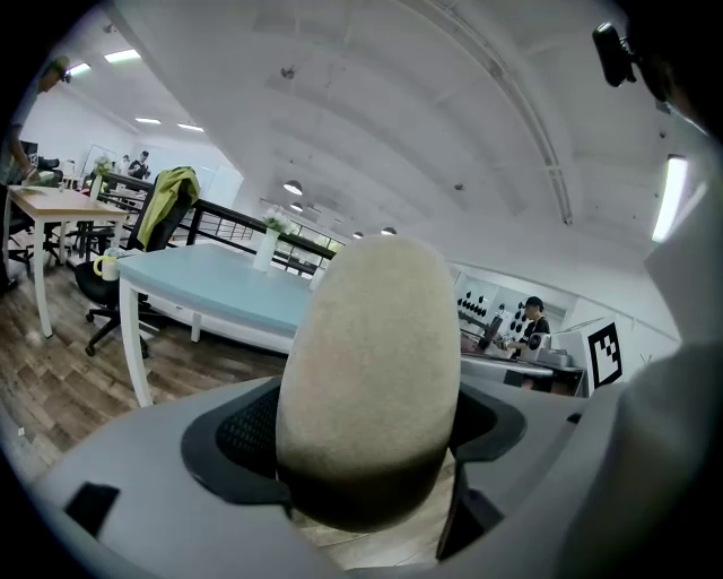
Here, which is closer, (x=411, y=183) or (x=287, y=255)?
(x=411, y=183)

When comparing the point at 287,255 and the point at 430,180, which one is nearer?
the point at 430,180

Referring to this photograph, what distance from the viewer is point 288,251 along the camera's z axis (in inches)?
256.95

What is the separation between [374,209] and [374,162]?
6.399 feet

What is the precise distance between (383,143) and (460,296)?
200.83 inches

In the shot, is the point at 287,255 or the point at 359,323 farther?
the point at 287,255

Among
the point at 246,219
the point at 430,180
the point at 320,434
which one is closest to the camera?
the point at 320,434

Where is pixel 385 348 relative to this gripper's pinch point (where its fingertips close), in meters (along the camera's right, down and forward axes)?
(0.005, -0.023, -0.023)

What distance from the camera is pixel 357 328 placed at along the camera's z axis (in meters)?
0.091

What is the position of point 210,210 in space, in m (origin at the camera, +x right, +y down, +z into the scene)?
(-1.122, -0.602, 0.958)

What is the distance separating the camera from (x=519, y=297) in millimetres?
3782

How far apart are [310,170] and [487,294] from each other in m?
6.774

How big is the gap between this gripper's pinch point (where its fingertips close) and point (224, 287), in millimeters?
605

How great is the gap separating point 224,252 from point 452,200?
4726 millimetres

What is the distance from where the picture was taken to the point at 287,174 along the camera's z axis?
15.605 feet

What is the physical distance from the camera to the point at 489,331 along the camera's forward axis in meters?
2.727

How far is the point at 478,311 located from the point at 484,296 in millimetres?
499

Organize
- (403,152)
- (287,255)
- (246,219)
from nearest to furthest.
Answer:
(246,219)
(403,152)
(287,255)

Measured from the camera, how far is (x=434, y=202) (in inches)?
162.96

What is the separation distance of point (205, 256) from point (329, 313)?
3.115 feet

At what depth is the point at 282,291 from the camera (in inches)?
29.23

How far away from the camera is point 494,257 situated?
328.9 centimetres

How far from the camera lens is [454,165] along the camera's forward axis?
2694 millimetres

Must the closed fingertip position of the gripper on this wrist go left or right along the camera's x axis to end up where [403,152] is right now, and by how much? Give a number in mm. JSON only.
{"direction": "right", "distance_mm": 897}

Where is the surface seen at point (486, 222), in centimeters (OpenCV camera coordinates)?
(306.6, -169.9, 347.0)

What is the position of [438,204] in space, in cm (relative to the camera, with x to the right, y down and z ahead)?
(210.3, -236.8, 409.9)

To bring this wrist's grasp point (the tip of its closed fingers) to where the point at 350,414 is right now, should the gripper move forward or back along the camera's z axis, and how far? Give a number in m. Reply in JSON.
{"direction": "back", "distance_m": 0.030}
